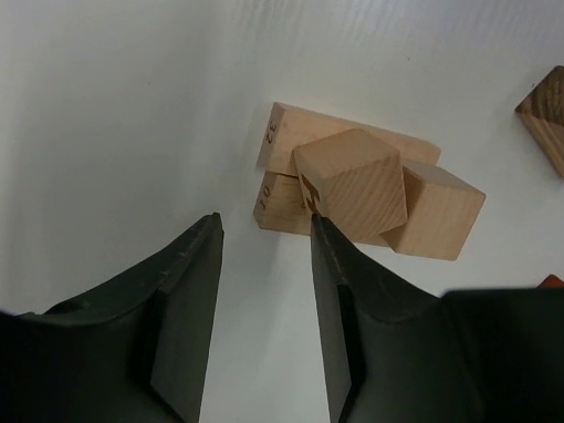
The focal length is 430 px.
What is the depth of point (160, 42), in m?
0.15
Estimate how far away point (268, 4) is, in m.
0.16
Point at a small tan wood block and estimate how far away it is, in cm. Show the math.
Location: (446, 205)
Endpoints: (422, 256), (446, 172)
Span in pixels = sqrt((446 - 422)^2 + (256 - 172)^2) = 87 px
Real span ≈ 3.5 cm
Distance = focal length * real span / span in pixels = 430 * 3.5 / 87 = 17.3 cm
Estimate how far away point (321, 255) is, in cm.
11.6
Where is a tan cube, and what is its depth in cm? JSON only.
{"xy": [350, 169], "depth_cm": 14.3}
